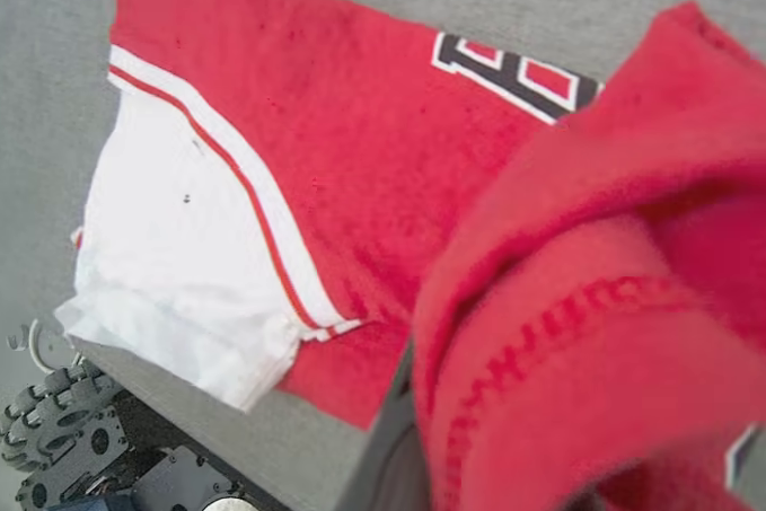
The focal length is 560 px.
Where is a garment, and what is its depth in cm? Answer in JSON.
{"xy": [281, 106], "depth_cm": 20.6}
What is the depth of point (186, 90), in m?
0.22
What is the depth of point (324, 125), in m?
0.20
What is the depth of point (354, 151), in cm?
19.7
